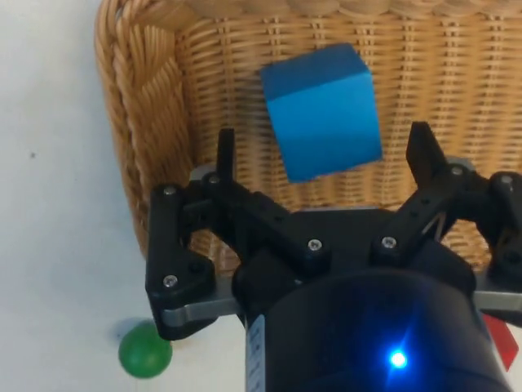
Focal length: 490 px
Q1. If I crop a thin strip at a time from the left side, which of the green ball or the blue cube near x=320, y=98 stays in the picture longer?
A1. the blue cube

Q2. To touch the green ball and then the blue cube near x=320, y=98, should the gripper travel to the left or right?
A2. right

Q3. Tearing strips off a print of this image starting at its bottom, which of the green ball or the blue cube near x=320, y=98 is torn away first?
A3. the green ball

Q4. Would the camera flash's light be weaker by the time it reached the blue cube near x=320, y=98 than at the green ball?
A4. no

